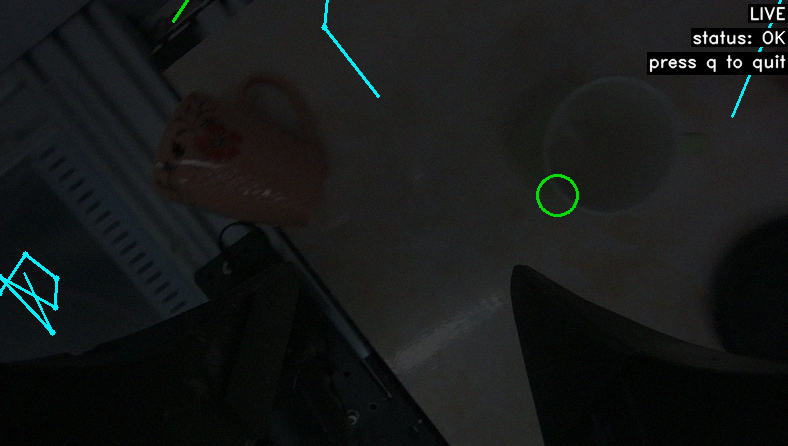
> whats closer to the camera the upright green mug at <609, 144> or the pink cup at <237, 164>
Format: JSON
{"result": "pink cup"}
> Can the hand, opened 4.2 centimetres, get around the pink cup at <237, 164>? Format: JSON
{"result": false}
